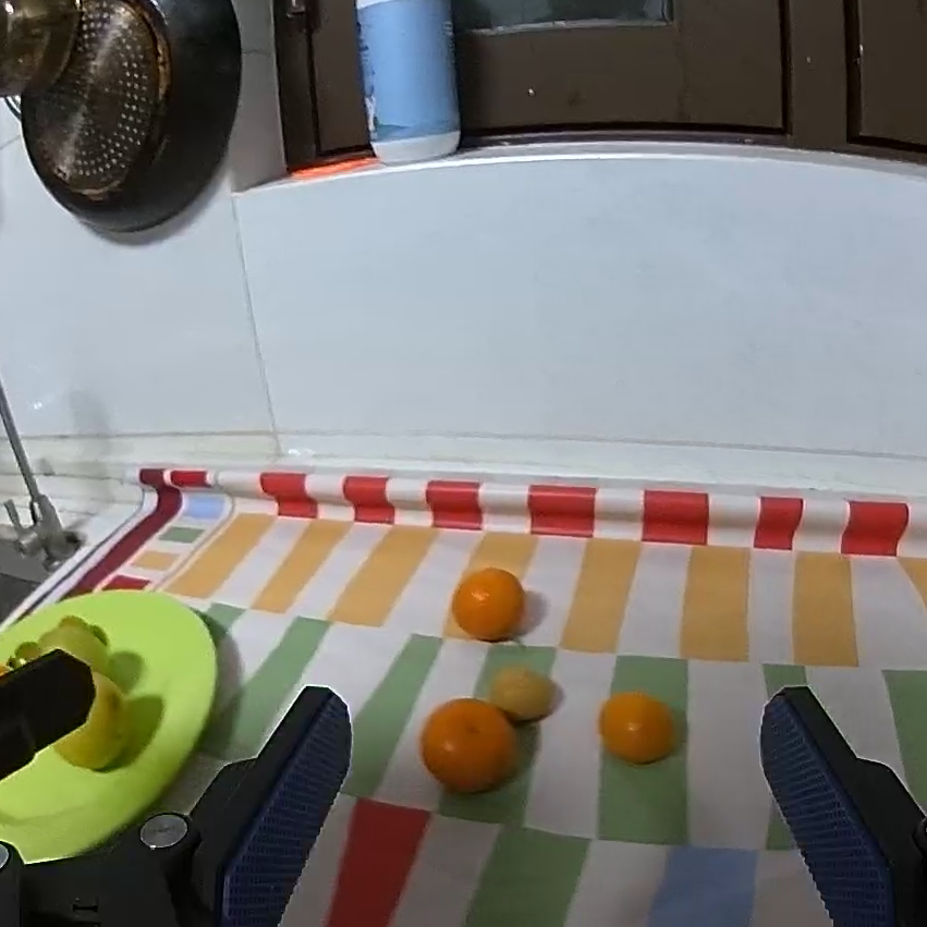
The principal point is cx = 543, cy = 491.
- What is the position of the faucet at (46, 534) in centimeters, measured from the camera along the axes x right, y up, z forward?
= [-44.1, -2.1, 46.0]
